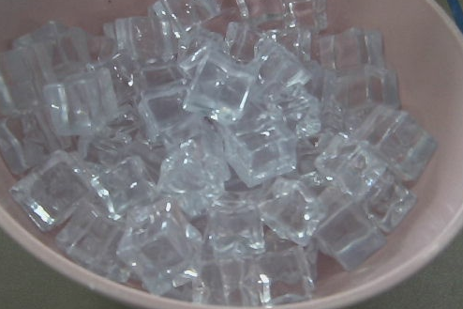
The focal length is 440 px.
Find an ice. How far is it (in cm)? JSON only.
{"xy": [160, 243], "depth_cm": 15.9}
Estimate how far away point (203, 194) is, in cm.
17.6
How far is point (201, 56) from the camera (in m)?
0.212
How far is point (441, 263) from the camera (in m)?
0.231
